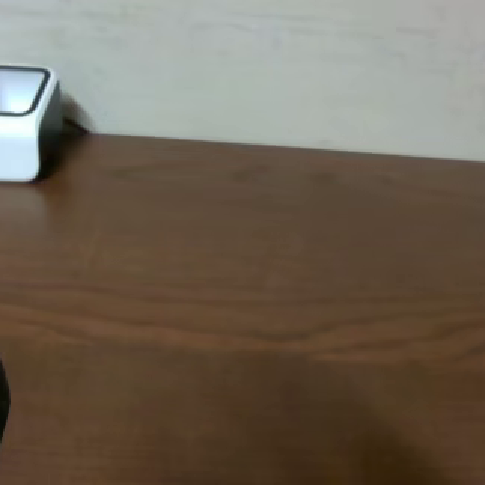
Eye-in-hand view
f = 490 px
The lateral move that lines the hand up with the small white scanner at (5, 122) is 9.0 in left.
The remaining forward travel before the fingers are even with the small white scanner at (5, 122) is 14.7 in.
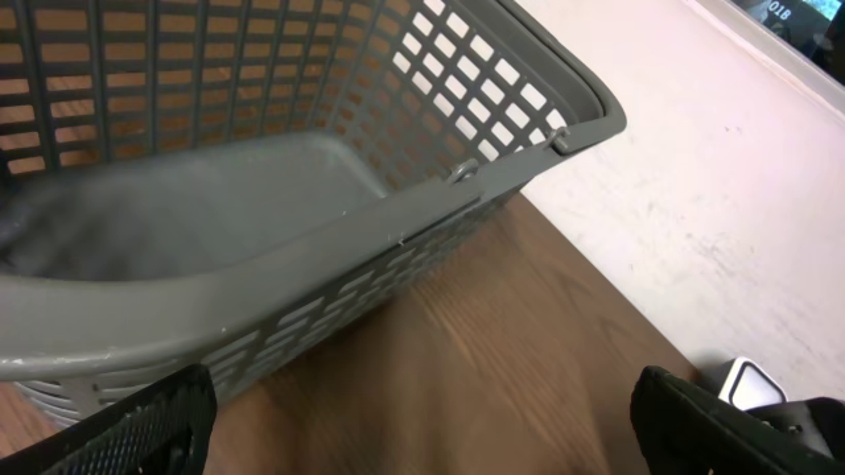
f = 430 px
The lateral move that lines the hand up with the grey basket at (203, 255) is 7.6 in left.
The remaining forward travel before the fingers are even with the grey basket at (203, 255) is 10.0 in.
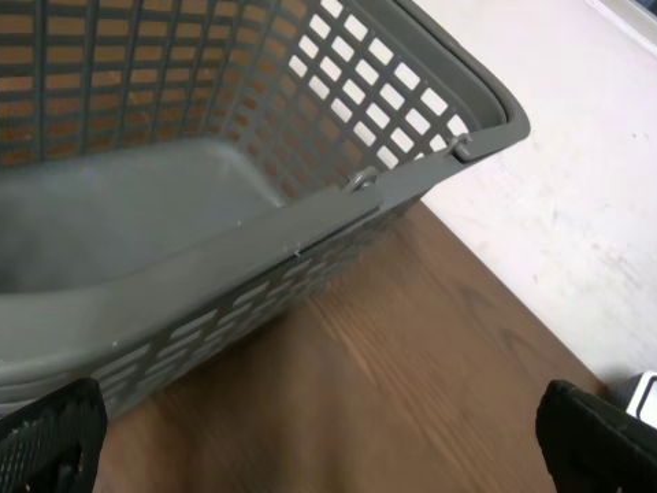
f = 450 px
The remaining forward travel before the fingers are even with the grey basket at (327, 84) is 15.6 in.
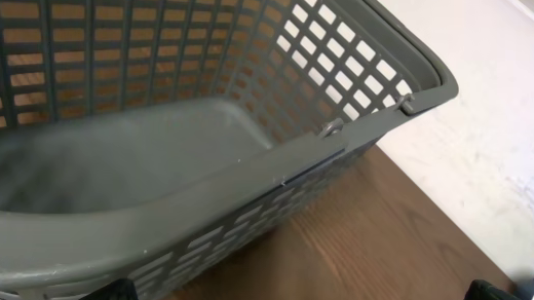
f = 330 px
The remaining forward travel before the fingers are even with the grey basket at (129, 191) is 10.1 in.
